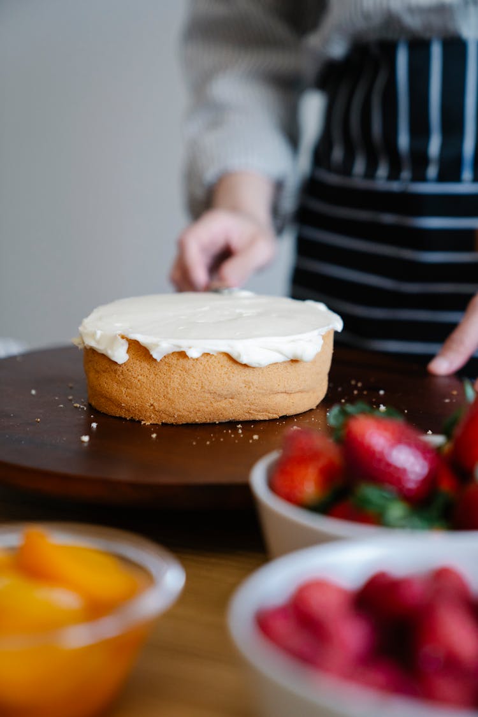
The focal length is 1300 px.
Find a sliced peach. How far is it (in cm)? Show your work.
Pixel: (78, 569)
Endpoints: (20, 546), (134, 592)
Size in the image = √((134 - 20)² + (592 - 546)²) = 123 px
Actual size ≈ 5.6 cm
Depth = focal length × actual size / size in the image = 1300 × 5.6 / 123 = 59.2 cm
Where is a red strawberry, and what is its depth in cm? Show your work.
Pixel: (390, 455)
Endpoints: (346, 426), (432, 483)
Size in the image = √((432 - 346)² + (483 - 426)²) = 103 px
Actual size ≈ 5.1 cm
Depth = focal length × actual size / size in the image = 1300 × 5.1 / 103 = 64.4 cm
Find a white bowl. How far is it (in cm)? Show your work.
Pixel: (305, 521)
Endpoints: (258, 512), (477, 532)
Size in the image = √((477 - 258)² + (532 - 512)²) = 220 px
Actual size ≈ 10.7 cm
Depth = focal length × actual size / size in the image = 1300 × 10.7 / 220 = 63.2 cm
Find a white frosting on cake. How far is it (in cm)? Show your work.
Pixel: (210, 327)
Endpoints: (81, 325), (341, 327)
Size in the image = √((341 - 81)² + (327 - 325)²) = 260 px
Actual size ≈ 19.0 cm
Depth = focal length × actual size / size in the image = 1300 × 19.0 / 260 = 95.0 cm
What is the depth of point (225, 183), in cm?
133.3
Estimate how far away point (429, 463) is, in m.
0.65
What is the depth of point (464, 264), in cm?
116.7
